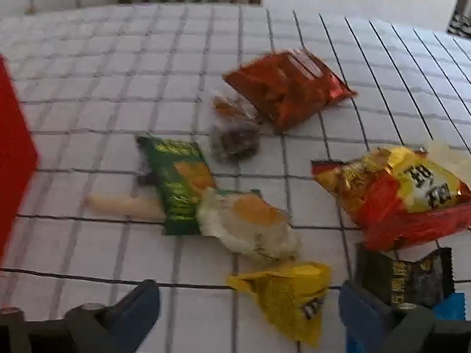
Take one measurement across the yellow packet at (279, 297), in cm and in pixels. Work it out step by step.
Real size ≈ 5.4 cm
Endpoints: (234, 289), (322, 305)
Size in the image = sqrt((322 - 234)^2 + (305 - 289)^2) = 89 px
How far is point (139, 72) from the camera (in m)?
0.377
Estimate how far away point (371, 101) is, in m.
0.371
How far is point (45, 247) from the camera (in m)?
0.238
